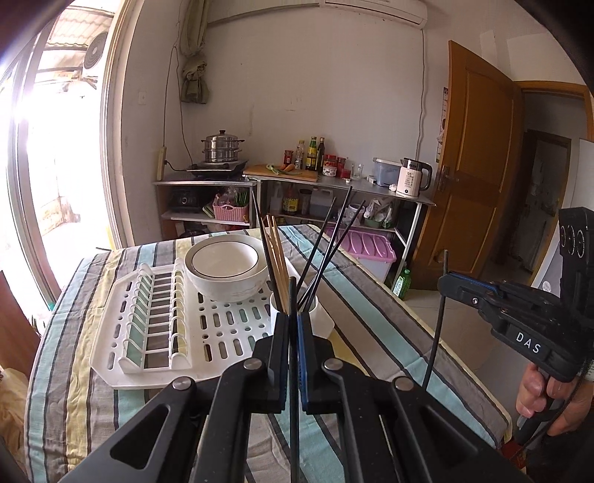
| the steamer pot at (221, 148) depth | 1.319 metres |
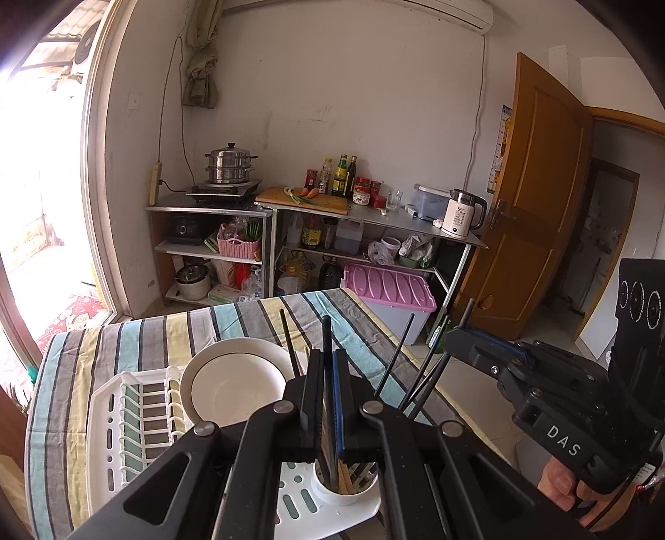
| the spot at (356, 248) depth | 1.547 metres |
